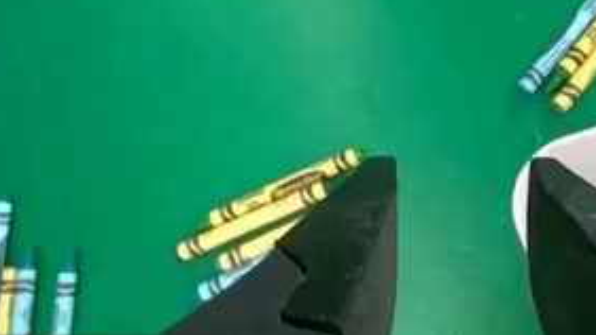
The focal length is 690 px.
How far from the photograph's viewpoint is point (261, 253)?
0.334 metres

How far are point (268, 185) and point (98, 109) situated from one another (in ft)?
0.379

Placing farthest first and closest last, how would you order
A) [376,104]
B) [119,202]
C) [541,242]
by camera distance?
[119,202] → [376,104] → [541,242]

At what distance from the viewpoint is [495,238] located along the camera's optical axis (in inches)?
11.79

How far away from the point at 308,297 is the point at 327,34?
30.0 centimetres

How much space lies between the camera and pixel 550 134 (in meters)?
0.300

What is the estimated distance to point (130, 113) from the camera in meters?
0.387

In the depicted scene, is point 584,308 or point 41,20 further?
point 41,20

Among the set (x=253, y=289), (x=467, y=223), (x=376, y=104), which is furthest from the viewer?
(x=376, y=104)

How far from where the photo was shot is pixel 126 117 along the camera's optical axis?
15.25 inches

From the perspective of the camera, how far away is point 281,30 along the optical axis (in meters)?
0.366

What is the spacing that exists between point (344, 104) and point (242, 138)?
55 mm

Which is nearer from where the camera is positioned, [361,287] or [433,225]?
[361,287]

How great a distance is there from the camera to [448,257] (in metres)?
0.305

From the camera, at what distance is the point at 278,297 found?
0.219 feet

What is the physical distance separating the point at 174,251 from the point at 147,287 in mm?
21

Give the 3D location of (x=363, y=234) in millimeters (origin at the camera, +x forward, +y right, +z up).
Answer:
(79, 8, -7)

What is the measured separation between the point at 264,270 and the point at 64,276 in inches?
12.50

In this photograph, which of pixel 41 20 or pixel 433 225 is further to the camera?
pixel 41 20

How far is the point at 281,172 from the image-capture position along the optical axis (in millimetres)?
346

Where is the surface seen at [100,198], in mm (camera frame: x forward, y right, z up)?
(380, -99, -14)

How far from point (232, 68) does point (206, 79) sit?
0.015 metres

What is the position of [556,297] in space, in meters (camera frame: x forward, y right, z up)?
(0.089, 0.034, -0.017)
